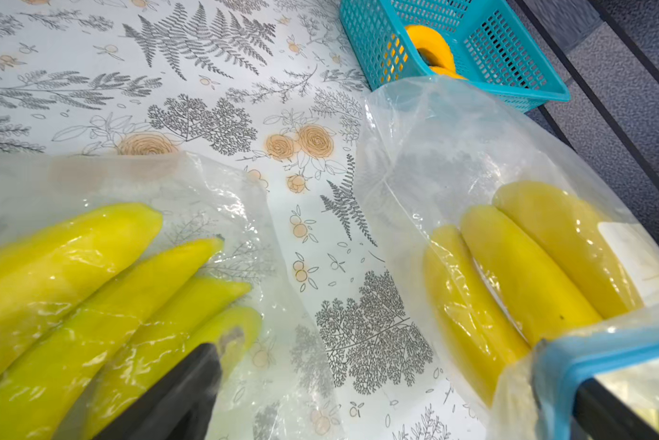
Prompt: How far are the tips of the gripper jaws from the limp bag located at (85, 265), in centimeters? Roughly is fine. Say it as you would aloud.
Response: Thirteen centimetres

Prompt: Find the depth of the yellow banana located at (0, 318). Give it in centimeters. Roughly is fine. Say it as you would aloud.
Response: Eleven centimetres

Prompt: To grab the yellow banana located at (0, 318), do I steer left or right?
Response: Left

